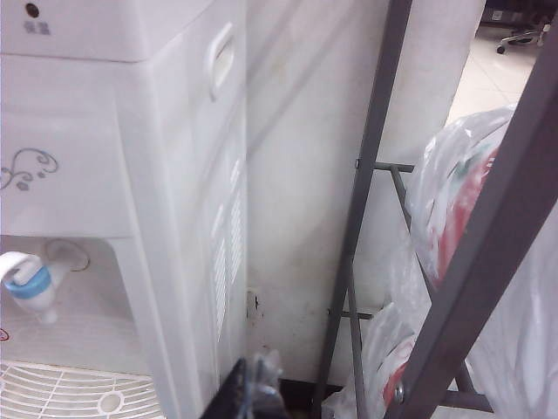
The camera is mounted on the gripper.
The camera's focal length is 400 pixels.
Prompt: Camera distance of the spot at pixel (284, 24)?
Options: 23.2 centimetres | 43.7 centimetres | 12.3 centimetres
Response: 43.7 centimetres

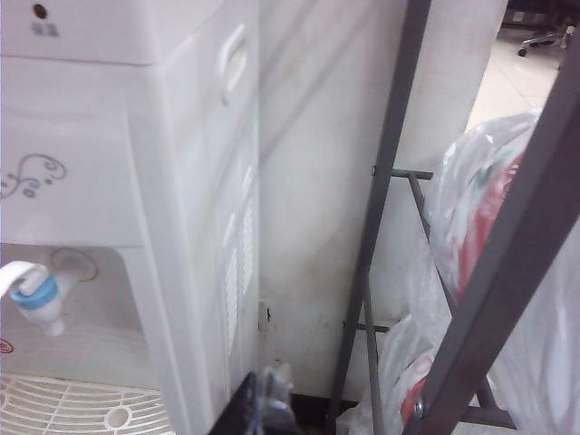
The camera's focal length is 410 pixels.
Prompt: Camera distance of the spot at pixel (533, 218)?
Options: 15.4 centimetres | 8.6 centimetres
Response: 15.4 centimetres

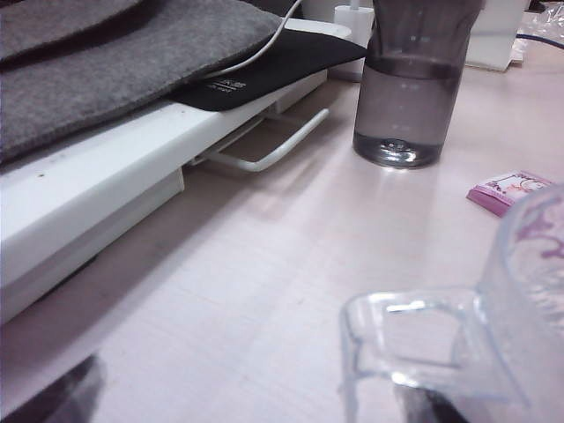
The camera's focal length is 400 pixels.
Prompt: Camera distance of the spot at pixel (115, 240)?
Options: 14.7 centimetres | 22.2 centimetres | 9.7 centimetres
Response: 22.2 centimetres

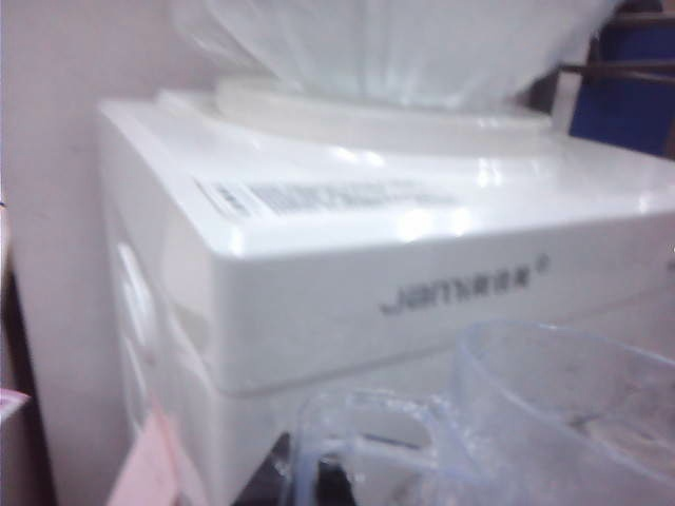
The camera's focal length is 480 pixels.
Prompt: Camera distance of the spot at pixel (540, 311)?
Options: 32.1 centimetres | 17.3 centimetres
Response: 17.3 centimetres

